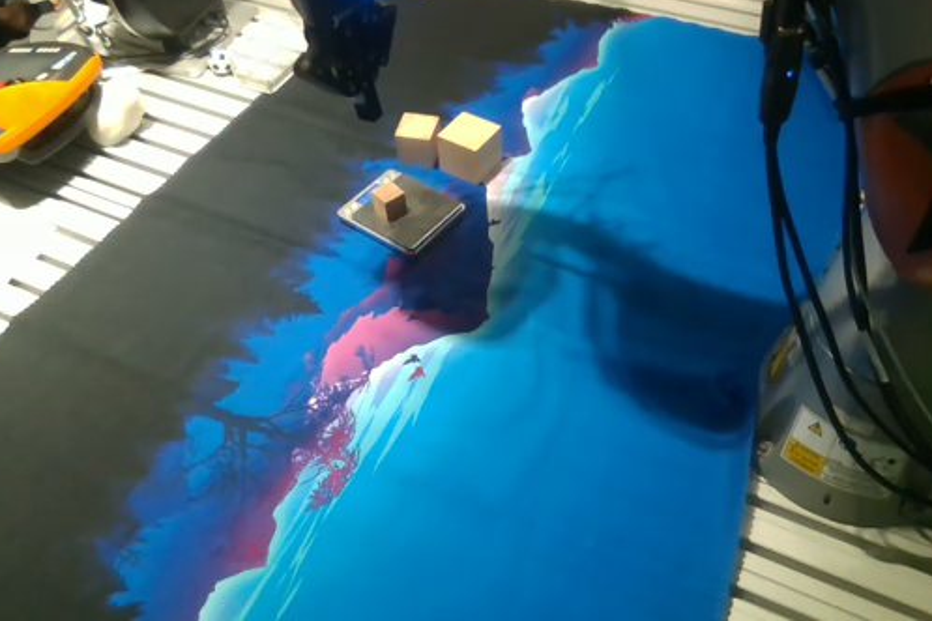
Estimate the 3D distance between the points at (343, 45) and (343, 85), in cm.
3.5
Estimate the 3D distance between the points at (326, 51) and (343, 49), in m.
0.018
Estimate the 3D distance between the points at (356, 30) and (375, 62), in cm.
4.1
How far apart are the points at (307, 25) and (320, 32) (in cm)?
1.4
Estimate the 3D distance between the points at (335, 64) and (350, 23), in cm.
4.3
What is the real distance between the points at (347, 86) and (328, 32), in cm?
5.5
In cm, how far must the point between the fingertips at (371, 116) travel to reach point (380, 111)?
1.3
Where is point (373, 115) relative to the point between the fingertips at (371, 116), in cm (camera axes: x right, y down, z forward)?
0.4, 0.1, -1.5
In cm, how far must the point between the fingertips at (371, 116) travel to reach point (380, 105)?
1.6
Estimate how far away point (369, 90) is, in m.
0.827
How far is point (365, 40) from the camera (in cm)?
78.6
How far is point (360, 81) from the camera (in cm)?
80.0
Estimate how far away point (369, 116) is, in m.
0.835
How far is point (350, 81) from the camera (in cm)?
79.9
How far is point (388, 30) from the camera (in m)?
0.814
